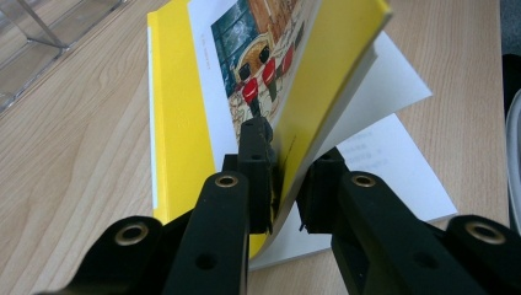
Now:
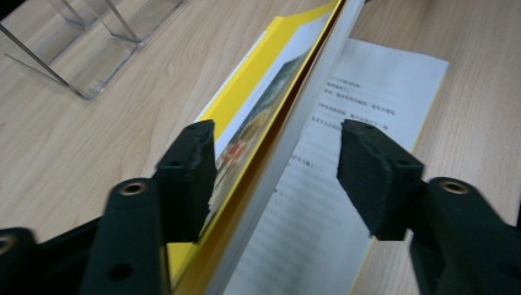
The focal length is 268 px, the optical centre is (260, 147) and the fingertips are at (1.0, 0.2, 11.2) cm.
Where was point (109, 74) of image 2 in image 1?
[23, 85]
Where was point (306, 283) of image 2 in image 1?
out of view
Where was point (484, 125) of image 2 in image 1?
[458, 130]
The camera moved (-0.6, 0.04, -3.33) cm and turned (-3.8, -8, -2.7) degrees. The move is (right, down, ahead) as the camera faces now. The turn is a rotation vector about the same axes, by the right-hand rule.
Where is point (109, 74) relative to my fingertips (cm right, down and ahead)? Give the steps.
Same point in image 1: (23, 85)
Lens distortion: small
Without the rotation = (23, 85) rotated by (3.8, 8, 2.7) degrees = (82, 64)
Shift in x = 82 - 109 = -27 px
Pixels from centre = 82 - 260 = -178 px
Depth = (focal length · move right - pixels from centre · move ahead) / shift = (268 · (-0.6) - (-178) · (-3.33)) / (-27) = (-160.8 - 592.74) / (-27) = -753.54 / (-27) = 27.9 cm
Right of the camera ≈ -15.9 cm
Down from the camera ≈ -7.7 cm
Offset = (right, down, depth) - fingertips = (-15.9, -7.7, 27.9) - (1.0, 0.2, 11.2) = (-16.9, -7.9, 16.7) cm
Between the fingers? no
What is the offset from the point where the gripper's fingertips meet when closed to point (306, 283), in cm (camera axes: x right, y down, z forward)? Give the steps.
Same point in image 1: out of view, so can't triangulate
Depth by eye ≈ 15.4 cm
Right of the camera = (x - centre x) · depth / focal length = (306 - 260) · 15.4 / 268 = 2.6 cm
Down from the camera = (y - centre y) · depth / focal length = (283 - 147) · 15.4 / 268 = 7.8 cm
Offset = (right, down, depth) - fingertips = (2.6, 7.8, 15.4) - (1.0, 0.2, 11.2) = (1.6, 7.6, 4.2) cm
Between the fingers? no
